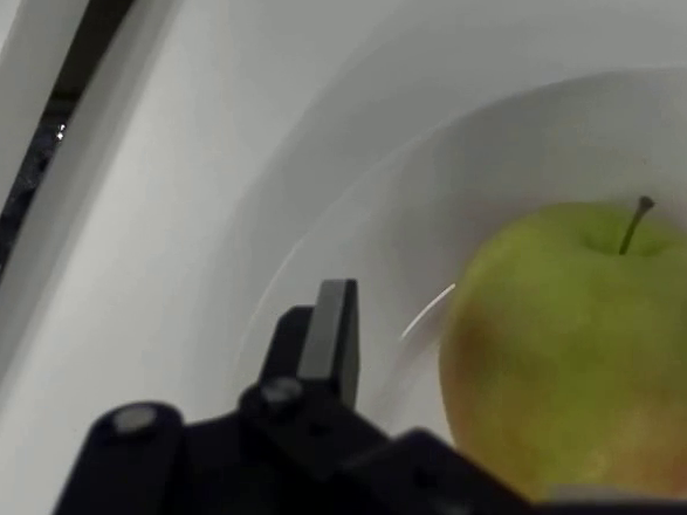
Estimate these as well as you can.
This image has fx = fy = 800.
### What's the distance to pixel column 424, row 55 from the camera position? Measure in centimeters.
23 cm

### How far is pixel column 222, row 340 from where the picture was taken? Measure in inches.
11 in

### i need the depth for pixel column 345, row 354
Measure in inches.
5 in

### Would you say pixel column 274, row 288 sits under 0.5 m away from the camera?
yes

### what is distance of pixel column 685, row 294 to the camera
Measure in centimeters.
15 cm

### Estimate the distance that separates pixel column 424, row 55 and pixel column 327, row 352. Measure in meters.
0.12 m

